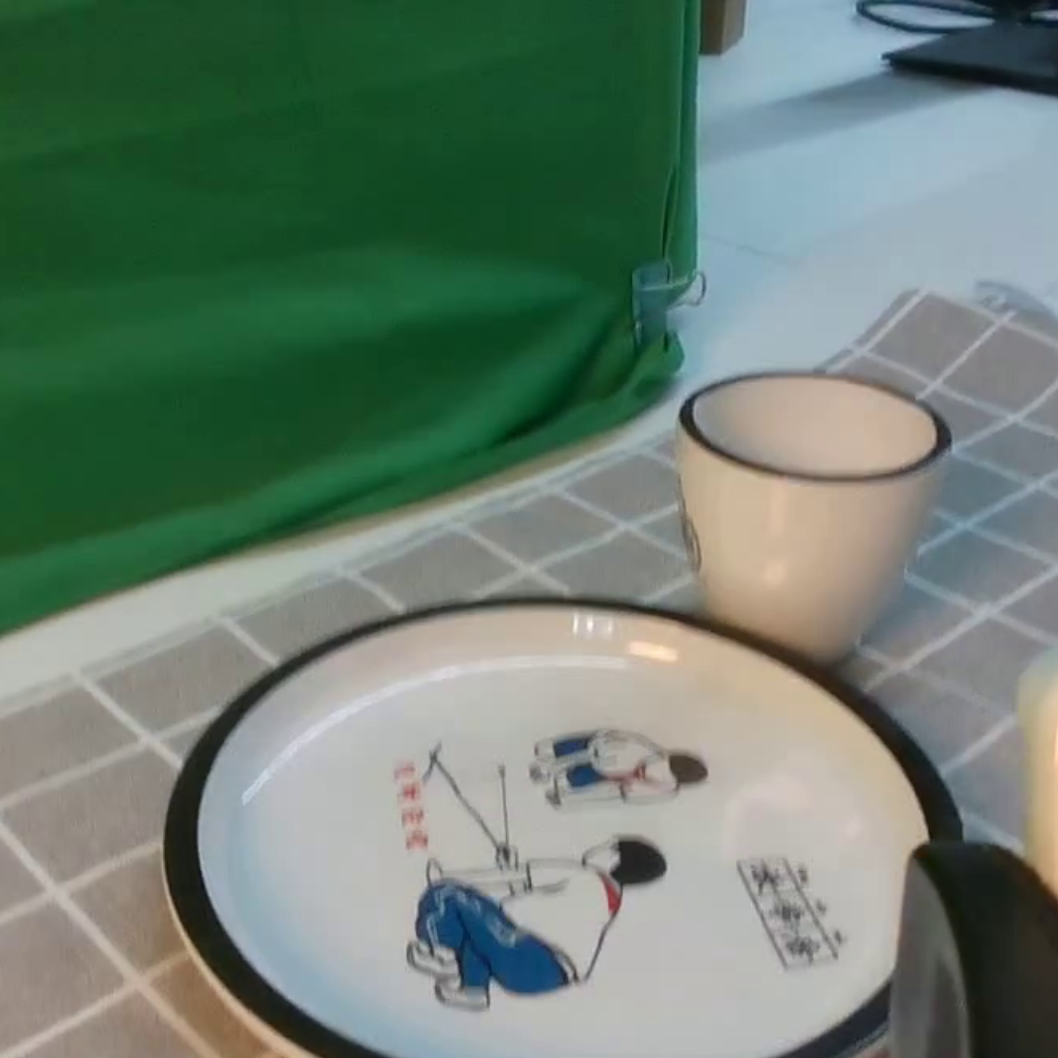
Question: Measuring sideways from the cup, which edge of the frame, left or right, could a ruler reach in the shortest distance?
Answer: right

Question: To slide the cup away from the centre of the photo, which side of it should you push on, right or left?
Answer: left

